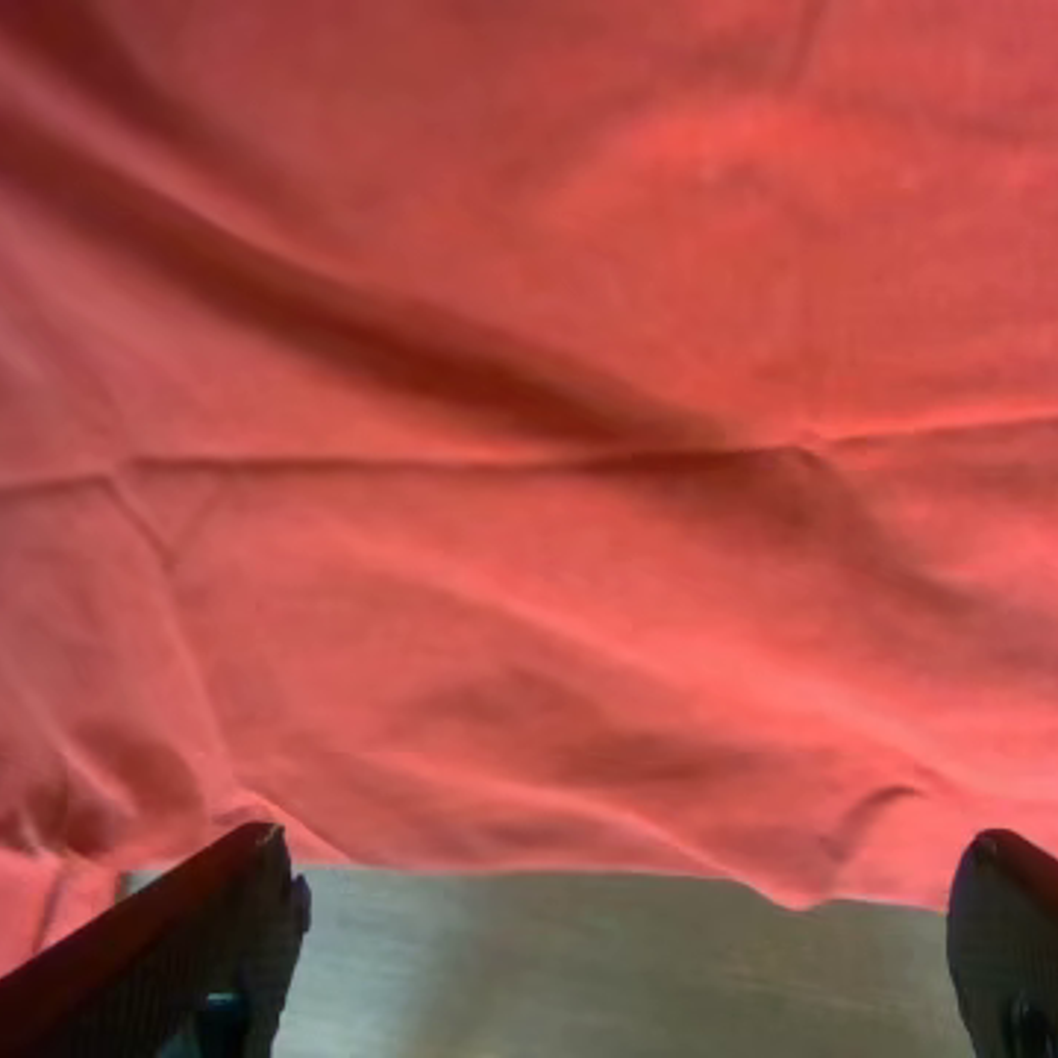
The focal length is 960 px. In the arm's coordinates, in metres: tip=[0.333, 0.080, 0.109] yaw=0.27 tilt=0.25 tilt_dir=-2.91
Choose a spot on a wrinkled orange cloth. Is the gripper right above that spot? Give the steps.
Wrinkled orange cloth: at (745, 439)
Spot straight below the gripper: (767, 474)
Error right in the image ≈ -0.005 m
Error up in the image ≈ 0.008 m
Image right, in the arm's axes = (cos(yaw), sin(yaw)) = (cos(0.27), sin(0.27)) = (0.964, 0.267)
Image up, in the arm's axes = (-sin(yaw), cos(yaw)) = (-0.267, 0.964)
Move = error right × image right + error up × image up = -0.005 × (0.964, 0.267) + 0.008 × (-0.267, 0.964) = (-0.007, 0.006) m
Goal = tip + move = (0.333, 0.080) + (-0.007, 0.006) = (0.326, 0.086) m
Distance to move = √((-0.007)² + 0.006²) = 0.009 m
Lined up (within 0.02 m)? 0.009 < 0.02, so yes
